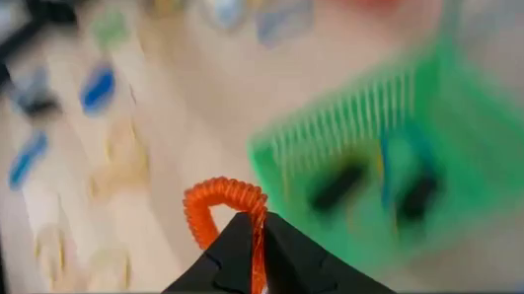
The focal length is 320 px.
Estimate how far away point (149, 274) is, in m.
0.292
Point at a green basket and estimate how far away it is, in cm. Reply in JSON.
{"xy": [424, 91], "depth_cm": 24.3}
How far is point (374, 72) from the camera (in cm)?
29.5
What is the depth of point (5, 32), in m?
0.580
